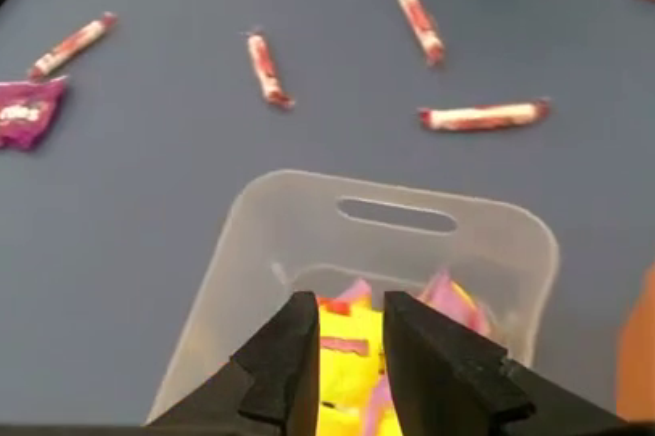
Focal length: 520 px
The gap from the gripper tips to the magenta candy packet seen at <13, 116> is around 39.8 cm.
